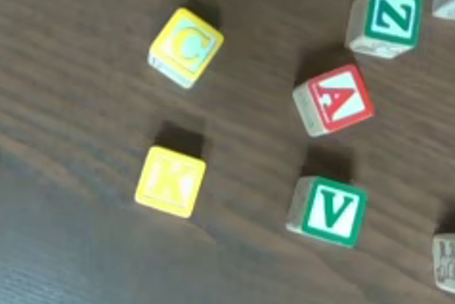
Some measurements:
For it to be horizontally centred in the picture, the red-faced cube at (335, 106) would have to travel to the left.
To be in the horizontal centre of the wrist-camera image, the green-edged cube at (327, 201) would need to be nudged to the left.
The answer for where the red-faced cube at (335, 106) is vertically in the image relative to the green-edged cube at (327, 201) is up.
